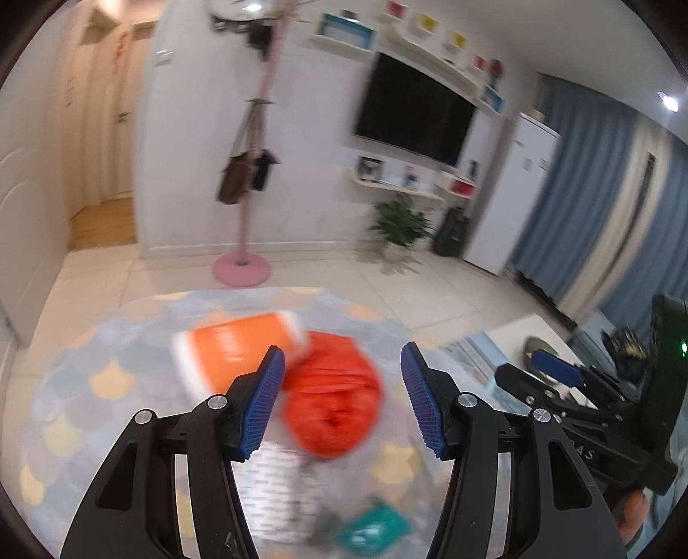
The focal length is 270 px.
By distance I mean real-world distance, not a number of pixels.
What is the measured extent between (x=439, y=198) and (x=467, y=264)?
85.0 centimetres

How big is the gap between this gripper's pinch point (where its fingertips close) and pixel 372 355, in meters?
0.179

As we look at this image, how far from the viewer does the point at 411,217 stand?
6.217ft

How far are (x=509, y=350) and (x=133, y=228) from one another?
100.63 inches

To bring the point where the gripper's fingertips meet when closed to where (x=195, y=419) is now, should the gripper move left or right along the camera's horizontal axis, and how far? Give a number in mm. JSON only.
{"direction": "left", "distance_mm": 45}

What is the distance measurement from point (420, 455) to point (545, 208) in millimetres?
2897

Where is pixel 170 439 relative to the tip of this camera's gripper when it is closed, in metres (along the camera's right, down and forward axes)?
(-0.053, 0.013, -0.073)

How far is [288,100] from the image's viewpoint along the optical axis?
122.0 cm

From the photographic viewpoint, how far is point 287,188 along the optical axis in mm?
1568

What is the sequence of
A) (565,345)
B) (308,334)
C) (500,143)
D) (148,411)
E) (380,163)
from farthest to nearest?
(500,143)
(380,163)
(565,345)
(308,334)
(148,411)

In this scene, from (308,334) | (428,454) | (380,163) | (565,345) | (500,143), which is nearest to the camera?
(428,454)

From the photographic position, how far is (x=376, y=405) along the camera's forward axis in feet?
0.701

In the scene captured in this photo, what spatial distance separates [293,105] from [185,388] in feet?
5.081

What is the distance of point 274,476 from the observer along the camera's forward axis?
0.165m

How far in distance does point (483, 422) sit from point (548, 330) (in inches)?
60.14

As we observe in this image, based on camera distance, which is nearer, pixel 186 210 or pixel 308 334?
pixel 308 334

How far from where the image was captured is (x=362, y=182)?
1.666 metres

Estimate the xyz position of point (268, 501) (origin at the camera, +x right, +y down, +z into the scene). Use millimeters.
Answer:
(-57, 165, 145)

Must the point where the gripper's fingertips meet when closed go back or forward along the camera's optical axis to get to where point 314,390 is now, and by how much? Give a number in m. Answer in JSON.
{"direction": "forward", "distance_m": 0.075}

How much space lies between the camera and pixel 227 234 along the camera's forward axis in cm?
157.0

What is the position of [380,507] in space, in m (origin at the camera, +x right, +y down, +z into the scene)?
(0.031, 0.187, 0.163)

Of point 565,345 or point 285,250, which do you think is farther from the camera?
point 285,250

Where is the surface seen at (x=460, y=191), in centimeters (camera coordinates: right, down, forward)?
(103.3, -81.8, 207.6)

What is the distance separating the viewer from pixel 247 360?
7.61 inches

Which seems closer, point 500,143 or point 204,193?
point 204,193

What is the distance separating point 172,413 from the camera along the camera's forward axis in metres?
0.179

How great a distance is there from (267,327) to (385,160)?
1814 mm
